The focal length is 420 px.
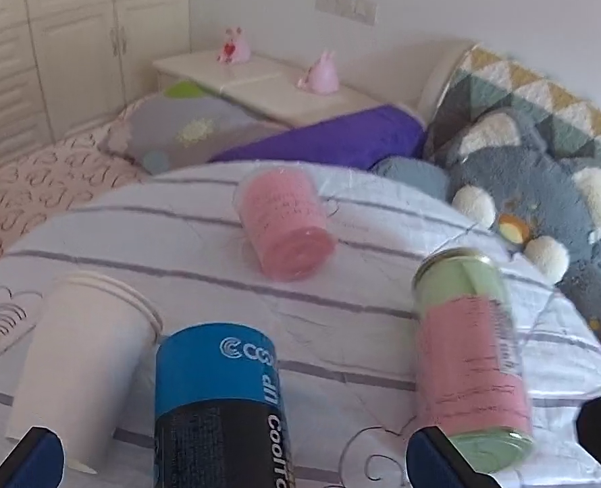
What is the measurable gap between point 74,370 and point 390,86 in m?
1.313

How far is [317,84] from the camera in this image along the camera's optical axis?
1.284 metres

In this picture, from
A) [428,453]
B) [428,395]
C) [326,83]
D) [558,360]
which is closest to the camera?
[428,453]

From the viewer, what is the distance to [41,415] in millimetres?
149

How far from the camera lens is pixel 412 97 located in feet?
4.053

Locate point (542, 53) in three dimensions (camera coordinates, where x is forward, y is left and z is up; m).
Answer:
(0.873, -0.645, 0.517)

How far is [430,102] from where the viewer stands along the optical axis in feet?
3.193

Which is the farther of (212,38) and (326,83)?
(212,38)

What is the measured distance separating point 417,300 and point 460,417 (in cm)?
9.9

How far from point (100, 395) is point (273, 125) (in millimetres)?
1063

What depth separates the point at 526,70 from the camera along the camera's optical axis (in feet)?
2.854

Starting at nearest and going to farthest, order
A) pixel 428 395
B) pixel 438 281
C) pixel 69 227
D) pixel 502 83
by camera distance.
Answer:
pixel 428 395
pixel 438 281
pixel 69 227
pixel 502 83

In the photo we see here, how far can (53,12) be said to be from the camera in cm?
132.6

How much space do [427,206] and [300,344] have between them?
0.729ft

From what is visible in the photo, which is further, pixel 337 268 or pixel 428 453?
pixel 337 268

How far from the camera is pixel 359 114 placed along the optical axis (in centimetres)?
92.6

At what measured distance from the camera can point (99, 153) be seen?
1261 mm

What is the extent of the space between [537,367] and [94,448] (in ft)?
0.994

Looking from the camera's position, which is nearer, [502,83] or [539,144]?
[539,144]

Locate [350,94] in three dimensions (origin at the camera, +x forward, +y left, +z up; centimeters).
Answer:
(133.0, -17.7, 50.1)

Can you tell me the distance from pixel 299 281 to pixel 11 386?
0.213 meters

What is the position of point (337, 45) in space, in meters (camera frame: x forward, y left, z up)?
(1.348, -0.152, 0.700)

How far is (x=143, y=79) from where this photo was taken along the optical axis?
1.843m
